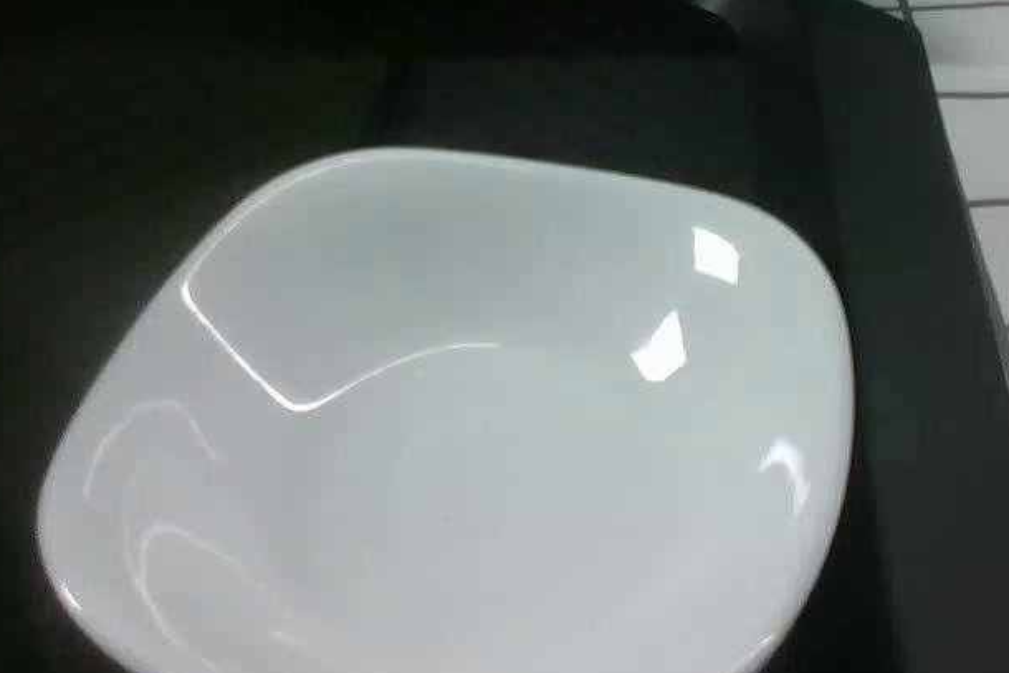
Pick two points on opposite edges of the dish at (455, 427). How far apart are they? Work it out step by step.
Actual size: about 13.6 cm
Edge pixels: (63, 435), (852, 435)
Apparent size = 852 - 63 = 789 px
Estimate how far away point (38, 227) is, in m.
0.343
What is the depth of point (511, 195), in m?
0.305
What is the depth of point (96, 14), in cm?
40.8
